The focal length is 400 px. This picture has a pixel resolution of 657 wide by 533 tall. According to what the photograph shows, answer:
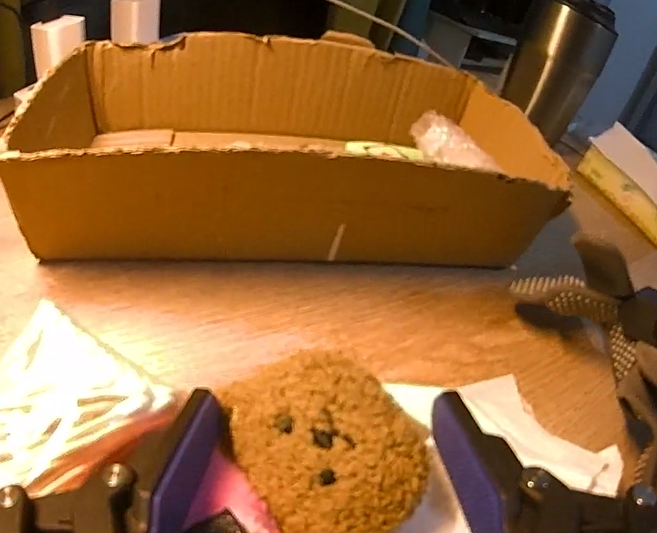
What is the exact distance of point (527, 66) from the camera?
30.0cm

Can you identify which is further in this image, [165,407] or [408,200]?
[408,200]

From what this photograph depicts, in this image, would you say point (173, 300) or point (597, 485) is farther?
point (173, 300)

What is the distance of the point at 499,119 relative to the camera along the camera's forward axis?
0.229m

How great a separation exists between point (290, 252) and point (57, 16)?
0.806ft

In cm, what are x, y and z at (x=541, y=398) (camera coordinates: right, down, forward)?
(10.2, 6.1, 16.2)

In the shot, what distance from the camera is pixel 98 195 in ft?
0.426

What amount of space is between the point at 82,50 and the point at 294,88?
5.37 inches

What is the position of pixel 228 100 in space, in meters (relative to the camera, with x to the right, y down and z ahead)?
(-0.062, -0.106, 0.231)

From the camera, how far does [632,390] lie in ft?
0.455

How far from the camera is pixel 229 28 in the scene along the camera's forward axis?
2.326 feet

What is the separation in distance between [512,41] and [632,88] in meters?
0.951

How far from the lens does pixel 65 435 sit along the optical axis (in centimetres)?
8.8

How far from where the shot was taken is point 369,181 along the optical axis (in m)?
0.146

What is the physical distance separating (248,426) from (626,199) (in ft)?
1.286

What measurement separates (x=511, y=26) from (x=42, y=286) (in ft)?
5.452

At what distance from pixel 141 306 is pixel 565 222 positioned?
29.6cm

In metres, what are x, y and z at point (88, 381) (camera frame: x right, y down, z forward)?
(-0.073, 0.034, 0.100)

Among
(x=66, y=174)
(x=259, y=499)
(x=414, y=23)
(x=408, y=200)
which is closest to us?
(x=259, y=499)

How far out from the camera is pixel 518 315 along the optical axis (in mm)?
195

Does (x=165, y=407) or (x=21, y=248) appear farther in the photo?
(x=21, y=248)

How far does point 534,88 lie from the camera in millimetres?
305

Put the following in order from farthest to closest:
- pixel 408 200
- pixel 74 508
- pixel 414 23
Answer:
pixel 414 23 → pixel 408 200 → pixel 74 508
